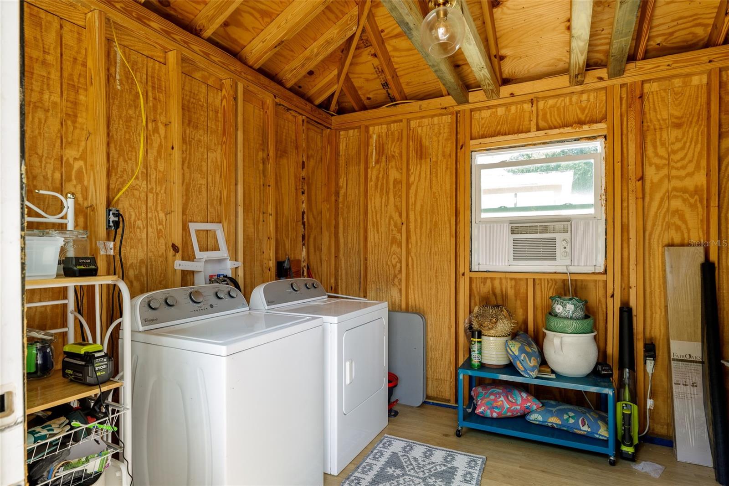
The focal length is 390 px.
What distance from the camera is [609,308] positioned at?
2668mm

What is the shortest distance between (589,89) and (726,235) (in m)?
1.29

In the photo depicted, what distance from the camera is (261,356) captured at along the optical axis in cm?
164

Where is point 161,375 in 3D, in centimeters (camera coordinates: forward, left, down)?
(162, 85, 56)

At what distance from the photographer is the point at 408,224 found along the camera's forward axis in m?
3.38

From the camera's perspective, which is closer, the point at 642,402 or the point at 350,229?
the point at 642,402

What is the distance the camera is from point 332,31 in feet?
9.19

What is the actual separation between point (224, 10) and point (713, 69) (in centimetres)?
305

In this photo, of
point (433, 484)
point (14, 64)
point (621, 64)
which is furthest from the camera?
point (621, 64)

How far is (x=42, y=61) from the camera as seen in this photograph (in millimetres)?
1661

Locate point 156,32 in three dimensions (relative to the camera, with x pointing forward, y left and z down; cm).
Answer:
(210, 113, -114)

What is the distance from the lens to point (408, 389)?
3207 millimetres

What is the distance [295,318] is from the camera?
205cm

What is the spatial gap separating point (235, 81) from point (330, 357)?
192 cm

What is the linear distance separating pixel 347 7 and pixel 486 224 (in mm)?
1869

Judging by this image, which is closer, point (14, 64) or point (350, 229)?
point (14, 64)

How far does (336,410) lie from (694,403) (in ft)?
7.20

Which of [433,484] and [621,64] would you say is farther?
[621,64]

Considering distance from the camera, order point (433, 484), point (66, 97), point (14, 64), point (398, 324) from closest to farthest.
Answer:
1. point (14, 64)
2. point (66, 97)
3. point (433, 484)
4. point (398, 324)

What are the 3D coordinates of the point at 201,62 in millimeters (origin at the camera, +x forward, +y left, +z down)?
(2375, 999, -1105)

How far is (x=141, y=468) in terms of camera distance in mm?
1708

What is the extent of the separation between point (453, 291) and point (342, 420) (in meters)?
1.41

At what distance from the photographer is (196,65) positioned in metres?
2.38
